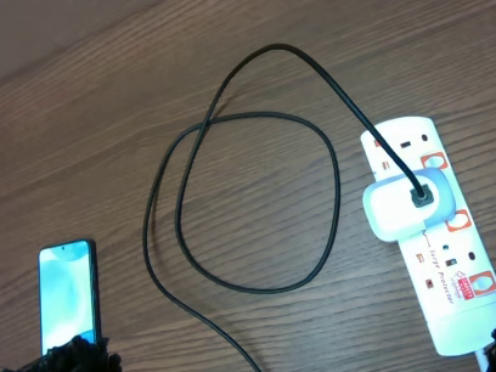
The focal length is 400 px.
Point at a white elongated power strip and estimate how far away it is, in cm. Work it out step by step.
Position in the image: (452, 274)
Endpoints: (404, 257), (477, 230)
Size in the image = √((477 - 404)² + (257 - 230)²) = 78 px
Physical size ≈ 6.4 cm
Depth = focal length · physical size / size in the image = 400 · 6.4 / 78 = 32.8 cm
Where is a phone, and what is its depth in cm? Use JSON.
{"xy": [66, 259], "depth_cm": 44.9}
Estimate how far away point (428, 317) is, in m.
0.324
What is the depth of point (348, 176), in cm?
38.4
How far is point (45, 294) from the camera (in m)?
0.451
